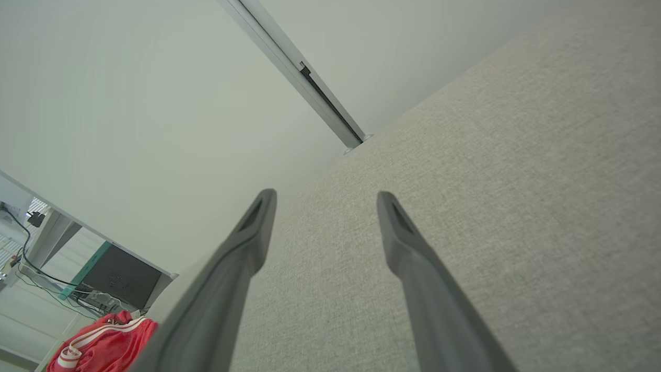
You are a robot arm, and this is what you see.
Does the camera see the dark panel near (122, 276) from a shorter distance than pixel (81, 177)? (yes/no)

no

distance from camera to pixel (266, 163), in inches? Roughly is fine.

30 inches

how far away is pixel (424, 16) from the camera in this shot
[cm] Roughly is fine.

54 centimeters

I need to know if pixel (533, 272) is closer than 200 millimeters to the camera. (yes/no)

yes

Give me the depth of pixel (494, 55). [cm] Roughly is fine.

34 centimeters

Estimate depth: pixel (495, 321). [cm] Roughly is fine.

14 centimeters

